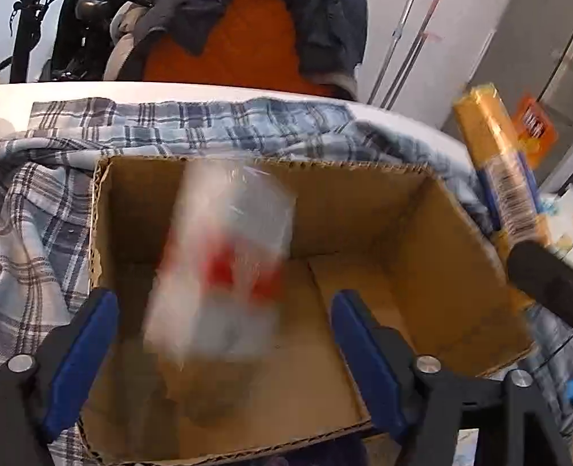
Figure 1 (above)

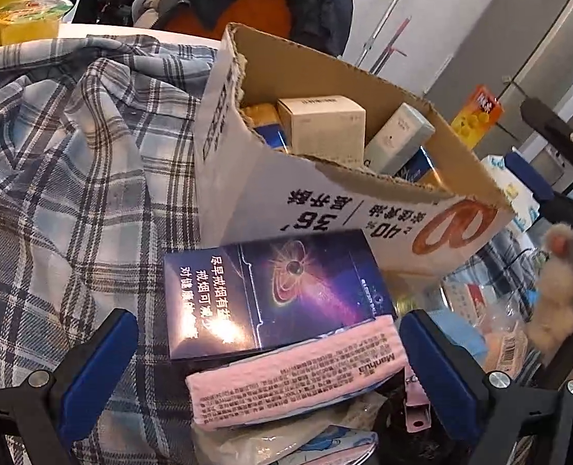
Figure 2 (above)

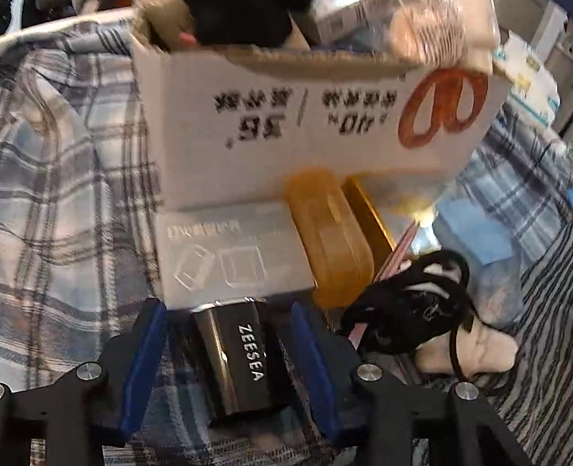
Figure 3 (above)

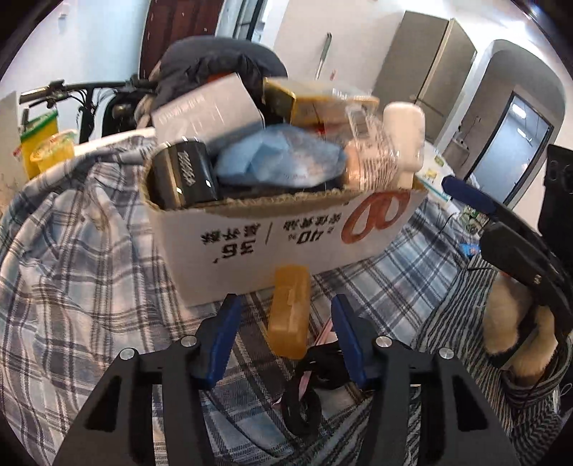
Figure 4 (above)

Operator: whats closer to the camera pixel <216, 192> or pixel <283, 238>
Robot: Pixel <216, 192>.
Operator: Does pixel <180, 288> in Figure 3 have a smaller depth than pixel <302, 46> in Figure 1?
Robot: Yes.
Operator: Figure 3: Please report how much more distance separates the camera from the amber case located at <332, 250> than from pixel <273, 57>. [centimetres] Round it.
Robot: 3 cm.
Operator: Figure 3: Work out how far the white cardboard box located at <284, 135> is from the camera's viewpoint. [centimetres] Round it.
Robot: 14 cm.
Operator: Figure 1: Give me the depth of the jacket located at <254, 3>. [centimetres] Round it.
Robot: 51 cm.
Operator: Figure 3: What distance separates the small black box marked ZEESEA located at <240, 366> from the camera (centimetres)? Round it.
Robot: 11 cm.
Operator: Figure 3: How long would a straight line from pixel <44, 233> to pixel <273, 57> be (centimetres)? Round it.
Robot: 14 cm.
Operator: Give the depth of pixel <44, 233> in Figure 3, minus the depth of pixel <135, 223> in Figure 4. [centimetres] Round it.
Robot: -4 cm.
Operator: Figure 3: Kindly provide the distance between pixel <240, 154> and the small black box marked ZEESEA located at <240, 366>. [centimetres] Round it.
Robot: 8 cm.
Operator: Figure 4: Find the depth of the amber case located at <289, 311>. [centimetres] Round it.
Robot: 13 cm.
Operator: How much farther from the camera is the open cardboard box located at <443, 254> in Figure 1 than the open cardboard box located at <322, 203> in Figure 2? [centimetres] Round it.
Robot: 8 cm.
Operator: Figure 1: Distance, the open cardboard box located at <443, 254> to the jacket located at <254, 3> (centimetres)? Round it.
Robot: 53 cm.
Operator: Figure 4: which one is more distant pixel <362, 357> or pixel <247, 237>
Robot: Pixel <247, 237>.
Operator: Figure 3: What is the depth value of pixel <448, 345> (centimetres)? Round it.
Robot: 14 cm.
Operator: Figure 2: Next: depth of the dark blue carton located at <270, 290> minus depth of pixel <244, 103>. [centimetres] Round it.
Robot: -9 cm.
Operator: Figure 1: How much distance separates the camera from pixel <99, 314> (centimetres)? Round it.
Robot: 8 cm.
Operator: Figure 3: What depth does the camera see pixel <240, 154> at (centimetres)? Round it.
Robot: 14 cm.
